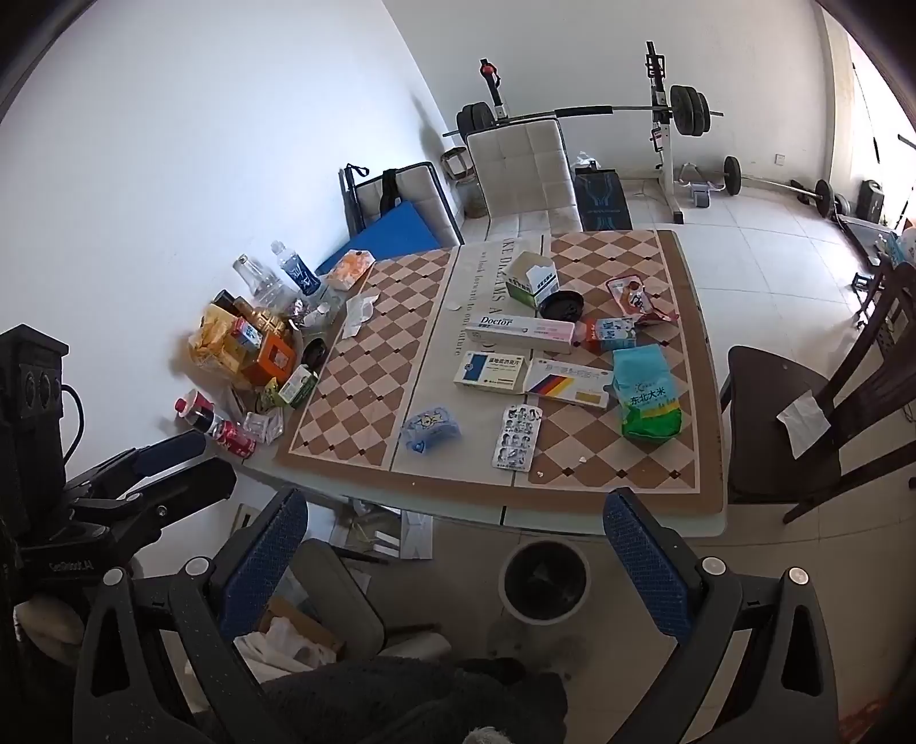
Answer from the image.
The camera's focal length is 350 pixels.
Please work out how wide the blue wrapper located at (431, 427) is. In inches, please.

It measures about 2.5 in.

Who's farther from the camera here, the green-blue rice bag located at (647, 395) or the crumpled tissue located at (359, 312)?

the crumpled tissue

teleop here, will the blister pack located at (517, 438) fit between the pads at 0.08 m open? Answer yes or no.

yes

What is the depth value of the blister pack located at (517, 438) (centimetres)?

It's roughly 54.7 cm from the lens.

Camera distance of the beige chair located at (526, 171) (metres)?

Around 1.249 m.

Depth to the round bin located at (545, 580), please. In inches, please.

Depth: 36.4 in.

